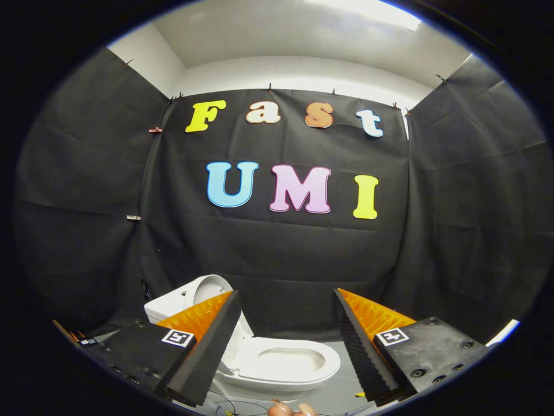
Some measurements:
Depth comparison between pixel (420, 208) and pixel (299, 96): which is farther?
pixel (299, 96)
Depth comparison between pixel (403, 303) and pixel (359, 92): which is farther?
pixel (359, 92)
Depth comparison between pixel (446, 197) and pixel (392, 189): which is farther?
pixel (392, 189)
Find the real distance, not the image one, between pixel (359, 92) and pixel (392, 189). Answer in cm. Just the number.
104.1
How far away from the viewer does pixel (291, 248) sit? Answer in cm. Just the number.
98.8
